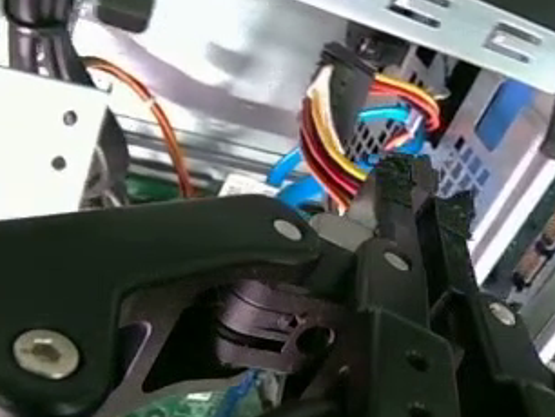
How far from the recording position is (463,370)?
111 millimetres

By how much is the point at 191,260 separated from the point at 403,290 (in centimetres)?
3.4

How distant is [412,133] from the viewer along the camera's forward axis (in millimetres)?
240

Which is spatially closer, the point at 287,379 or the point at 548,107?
the point at 287,379

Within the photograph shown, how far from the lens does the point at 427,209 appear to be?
0.15 metres

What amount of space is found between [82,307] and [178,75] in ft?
0.80

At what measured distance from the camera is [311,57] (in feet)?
1.05

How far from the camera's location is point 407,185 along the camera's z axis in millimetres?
152

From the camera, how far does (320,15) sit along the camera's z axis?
1.011 ft

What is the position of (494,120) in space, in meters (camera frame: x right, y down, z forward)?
(0.066, -0.027, 0.217)

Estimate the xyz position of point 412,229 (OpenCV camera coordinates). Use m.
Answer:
(0.026, 0.004, 0.136)

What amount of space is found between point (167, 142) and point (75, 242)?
209mm

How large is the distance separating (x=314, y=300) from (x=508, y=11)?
0.07 m

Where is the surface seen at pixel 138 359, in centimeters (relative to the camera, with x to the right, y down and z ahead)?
(-1.8, 2.0, 9.5)

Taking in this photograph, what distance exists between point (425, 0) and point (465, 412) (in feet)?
0.24

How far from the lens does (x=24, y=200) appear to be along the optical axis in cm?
14.7

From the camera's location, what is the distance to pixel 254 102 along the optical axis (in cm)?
32.7

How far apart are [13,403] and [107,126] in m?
0.12

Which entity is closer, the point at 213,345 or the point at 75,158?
the point at 213,345

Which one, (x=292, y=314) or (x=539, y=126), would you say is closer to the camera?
(x=292, y=314)

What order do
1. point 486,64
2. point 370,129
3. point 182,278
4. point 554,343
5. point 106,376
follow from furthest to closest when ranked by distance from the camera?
point 370,129 → point 554,343 → point 486,64 → point 182,278 → point 106,376

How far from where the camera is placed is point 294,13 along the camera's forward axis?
0.31 meters

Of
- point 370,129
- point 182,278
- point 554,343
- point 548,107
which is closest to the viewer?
point 182,278
